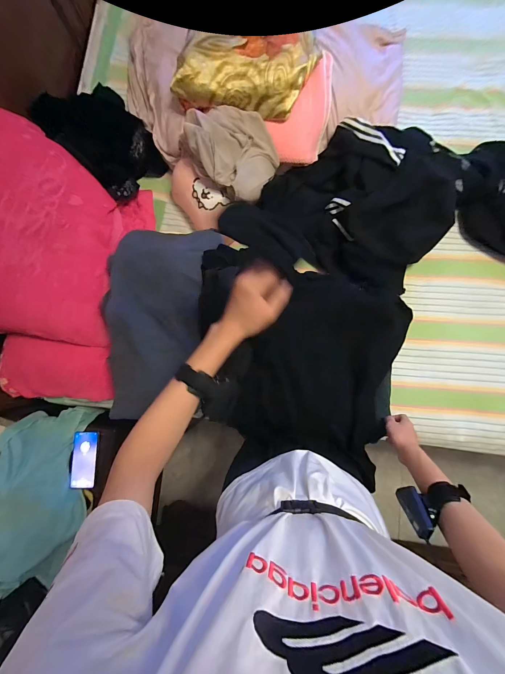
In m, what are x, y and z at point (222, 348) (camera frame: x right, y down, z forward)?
(-0.045, 0.018, 0.401)

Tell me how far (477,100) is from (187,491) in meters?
2.009

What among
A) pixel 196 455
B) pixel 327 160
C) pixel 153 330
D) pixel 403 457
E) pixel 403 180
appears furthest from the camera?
pixel 196 455

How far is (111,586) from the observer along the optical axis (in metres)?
0.204

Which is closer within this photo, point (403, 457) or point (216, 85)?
point (403, 457)

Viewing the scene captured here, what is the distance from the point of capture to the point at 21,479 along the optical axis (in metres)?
0.692

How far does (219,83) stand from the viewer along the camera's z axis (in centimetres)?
71.0

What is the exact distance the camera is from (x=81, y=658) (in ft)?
0.520

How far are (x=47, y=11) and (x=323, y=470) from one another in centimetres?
155.9

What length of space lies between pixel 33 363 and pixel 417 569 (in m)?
0.971

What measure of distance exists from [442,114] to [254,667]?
1.325 metres

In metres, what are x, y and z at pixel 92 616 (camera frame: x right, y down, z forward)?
(-0.111, 0.192, 0.180)

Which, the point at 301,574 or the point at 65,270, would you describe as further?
the point at 65,270

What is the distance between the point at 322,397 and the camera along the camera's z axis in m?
0.652

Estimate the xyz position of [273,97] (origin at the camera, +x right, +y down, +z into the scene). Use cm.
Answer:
(5.5, -63.3, 69.0)

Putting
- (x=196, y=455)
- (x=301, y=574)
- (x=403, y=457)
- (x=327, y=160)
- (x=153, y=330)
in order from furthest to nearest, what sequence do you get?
(x=196, y=455) > (x=327, y=160) > (x=153, y=330) > (x=403, y=457) > (x=301, y=574)

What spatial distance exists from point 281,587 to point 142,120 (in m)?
1.158

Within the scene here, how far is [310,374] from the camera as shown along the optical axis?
658 mm

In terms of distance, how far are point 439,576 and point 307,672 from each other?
16.7 centimetres

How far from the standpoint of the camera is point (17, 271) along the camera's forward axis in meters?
0.705

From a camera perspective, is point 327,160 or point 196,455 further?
point 196,455

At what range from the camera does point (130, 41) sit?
898 millimetres

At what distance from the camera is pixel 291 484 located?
0.441m
